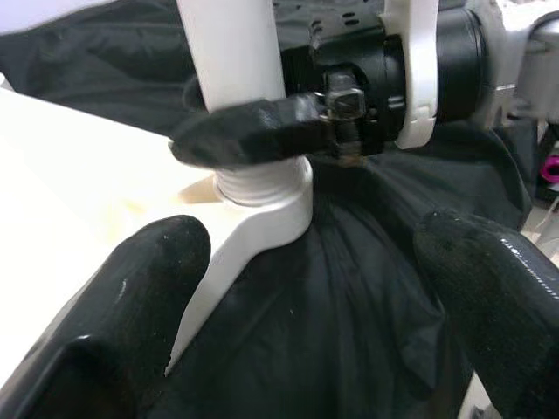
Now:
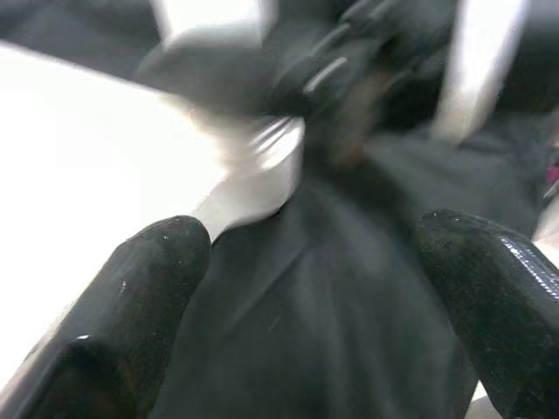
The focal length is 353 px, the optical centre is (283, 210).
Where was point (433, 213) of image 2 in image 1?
on the gripper
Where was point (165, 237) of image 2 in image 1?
on the gripper
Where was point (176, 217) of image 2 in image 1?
on the gripper
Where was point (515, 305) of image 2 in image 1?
on the gripper
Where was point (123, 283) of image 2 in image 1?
on the gripper
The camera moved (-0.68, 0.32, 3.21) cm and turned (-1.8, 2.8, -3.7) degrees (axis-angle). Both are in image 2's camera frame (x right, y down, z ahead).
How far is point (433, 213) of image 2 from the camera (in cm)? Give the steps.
In image 1: it moves with the camera, so can't triangulate
Depth ≈ 9.1 cm
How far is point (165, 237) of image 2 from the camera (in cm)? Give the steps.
In image 1: it moves with the camera, so can't triangulate
Depth ≈ 8.0 cm
